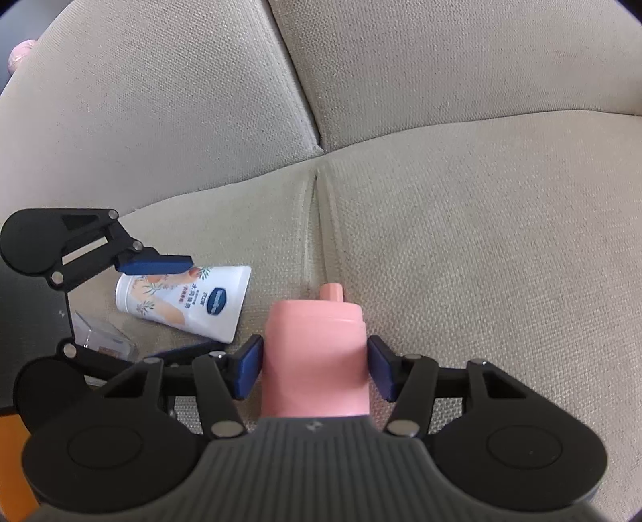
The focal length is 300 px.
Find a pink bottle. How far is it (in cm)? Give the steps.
Position in the image: (317, 357)
Opposite edges: (264, 351), (366, 349)
Size in the image = sqrt((366 - 264)**2 + (351 - 349)**2) = 102 px
True size ~ 4.5 cm
Depth = focal length * true size / size in the image = 300 * 4.5 / 102 = 13.2 cm
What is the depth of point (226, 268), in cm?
21.3
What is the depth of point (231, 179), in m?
0.30
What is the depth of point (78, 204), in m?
0.30
